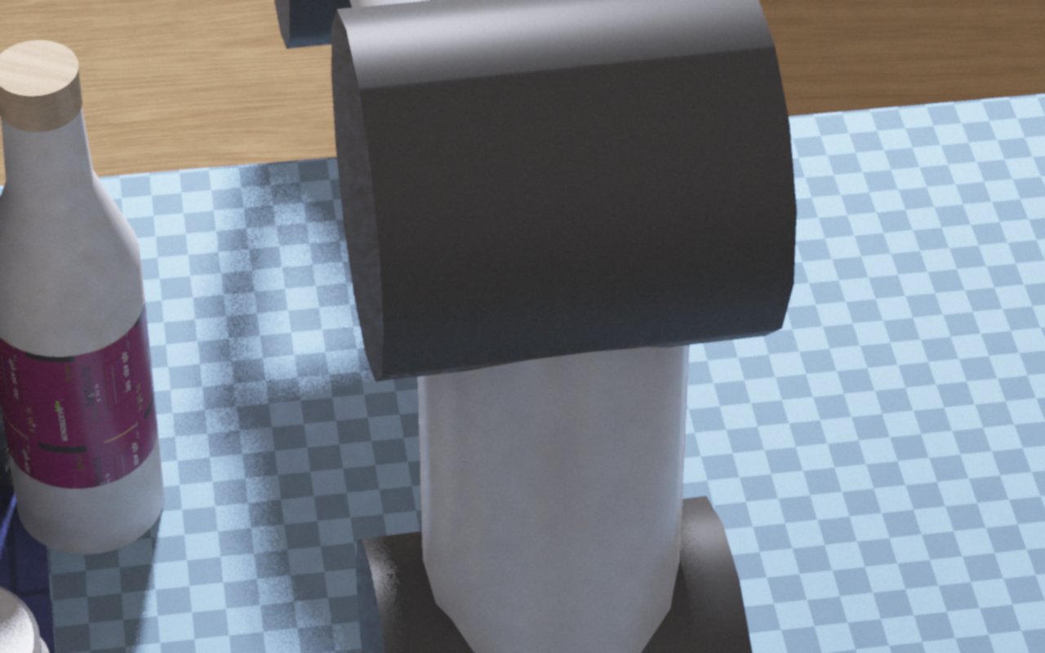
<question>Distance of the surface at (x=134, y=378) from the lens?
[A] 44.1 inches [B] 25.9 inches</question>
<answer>[A] 44.1 inches</answer>
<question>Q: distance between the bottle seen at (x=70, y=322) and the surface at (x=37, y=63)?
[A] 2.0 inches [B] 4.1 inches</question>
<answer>[B] 4.1 inches</answer>
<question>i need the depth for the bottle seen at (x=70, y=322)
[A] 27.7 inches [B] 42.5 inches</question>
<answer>[B] 42.5 inches</answer>
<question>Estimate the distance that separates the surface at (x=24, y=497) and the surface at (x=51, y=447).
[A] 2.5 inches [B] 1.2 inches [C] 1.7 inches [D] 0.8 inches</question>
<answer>[C] 1.7 inches</answer>
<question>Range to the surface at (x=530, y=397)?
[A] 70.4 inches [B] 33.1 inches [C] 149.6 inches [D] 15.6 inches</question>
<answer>[B] 33.1 inches</answer>
